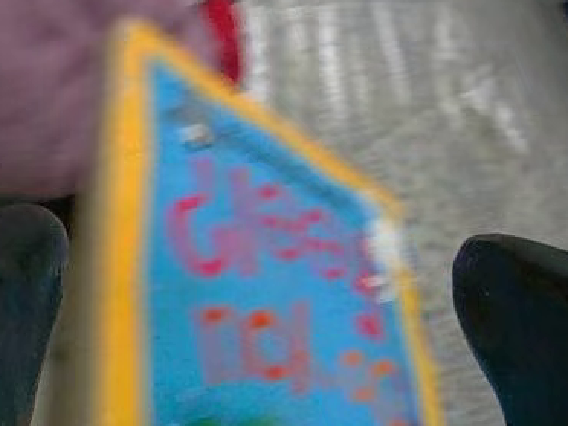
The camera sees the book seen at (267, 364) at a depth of 15.8 cm.
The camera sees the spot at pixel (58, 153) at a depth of 13.1 cm.
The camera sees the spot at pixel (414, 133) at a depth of 35.7 cm.
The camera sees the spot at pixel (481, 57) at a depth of 55.9 cm.
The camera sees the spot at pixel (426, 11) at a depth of 49.8 cm.
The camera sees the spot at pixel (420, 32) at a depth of 45.6 cm.
